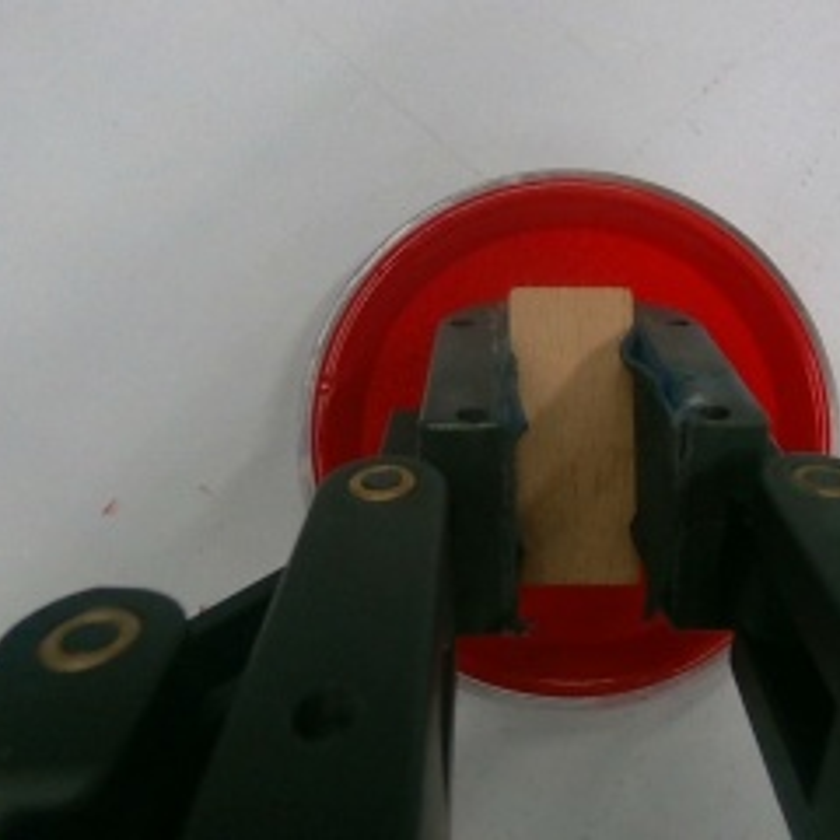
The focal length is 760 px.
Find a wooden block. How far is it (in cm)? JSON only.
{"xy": [568, 323], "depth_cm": 9.9}
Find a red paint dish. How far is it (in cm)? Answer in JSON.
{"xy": [558, 229], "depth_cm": 11.5}
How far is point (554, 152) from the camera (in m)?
0.13
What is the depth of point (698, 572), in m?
0.09
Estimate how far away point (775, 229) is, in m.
0.13
